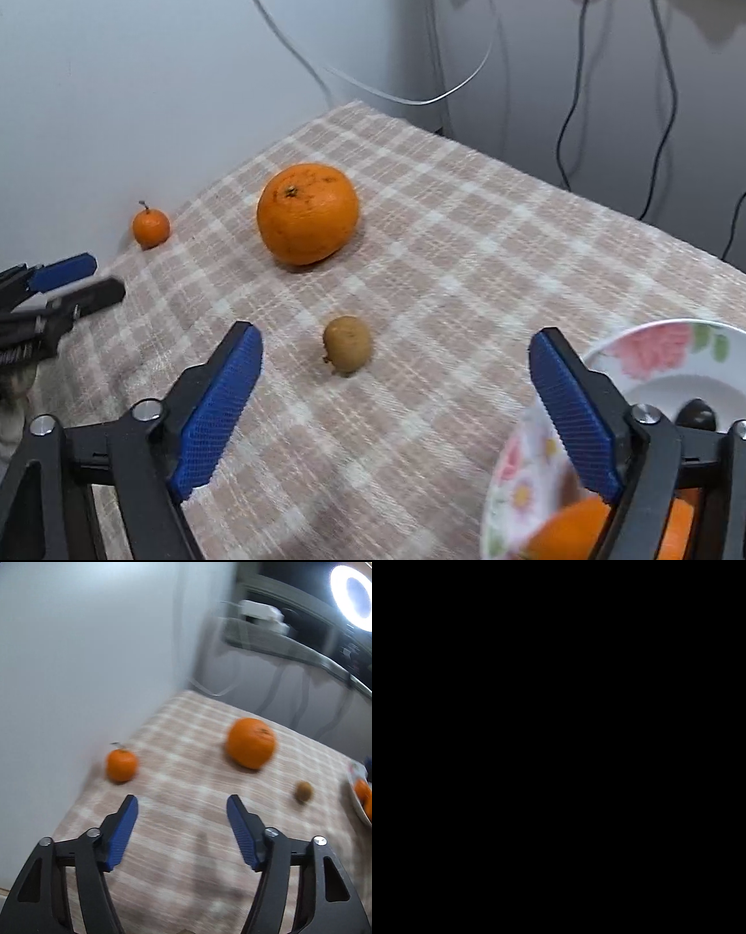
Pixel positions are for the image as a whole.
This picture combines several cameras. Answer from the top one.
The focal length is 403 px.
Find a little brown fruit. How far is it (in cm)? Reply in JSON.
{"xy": [347, 344], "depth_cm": 20.3}
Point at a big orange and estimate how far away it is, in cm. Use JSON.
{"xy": [307, 213], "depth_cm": 24.7}
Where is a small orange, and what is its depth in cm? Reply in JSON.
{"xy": [151, 227], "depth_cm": 31.4}
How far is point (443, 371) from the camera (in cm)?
20.2
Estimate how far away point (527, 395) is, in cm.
18.2
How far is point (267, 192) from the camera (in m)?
0.264
